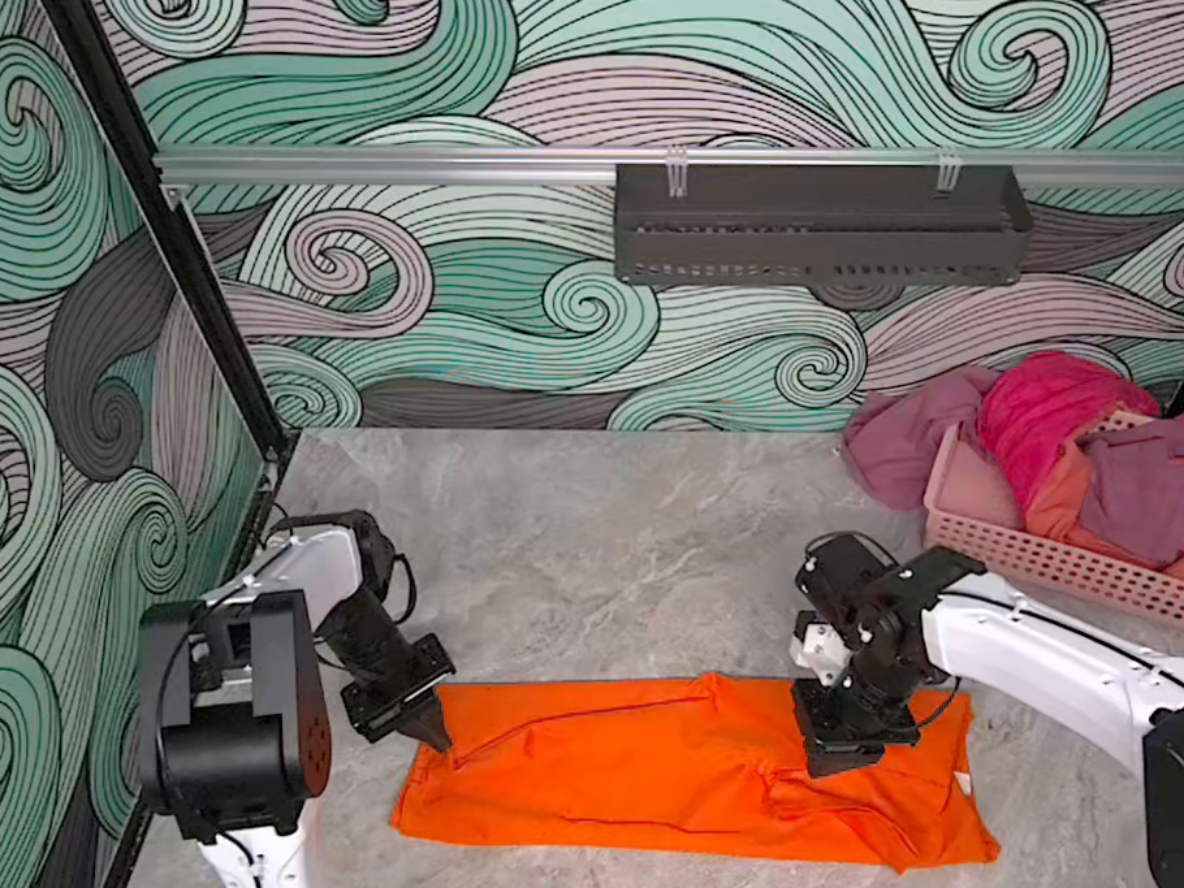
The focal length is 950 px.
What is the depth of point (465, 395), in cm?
122.8
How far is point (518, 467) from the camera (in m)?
1.210
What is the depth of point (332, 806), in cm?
91.6
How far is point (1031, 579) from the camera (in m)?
1.077
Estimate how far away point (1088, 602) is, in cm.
106.3
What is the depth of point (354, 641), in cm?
81.7
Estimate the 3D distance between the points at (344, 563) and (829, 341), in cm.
67.7
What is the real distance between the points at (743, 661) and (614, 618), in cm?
15.3
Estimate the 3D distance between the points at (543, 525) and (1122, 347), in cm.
75.1
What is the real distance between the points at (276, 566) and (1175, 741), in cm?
56.3
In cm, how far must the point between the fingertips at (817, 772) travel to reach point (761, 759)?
7.3
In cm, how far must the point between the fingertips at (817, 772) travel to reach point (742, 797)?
8.7
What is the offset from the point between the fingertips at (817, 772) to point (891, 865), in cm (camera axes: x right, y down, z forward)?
6.6, 8.1, -1.0
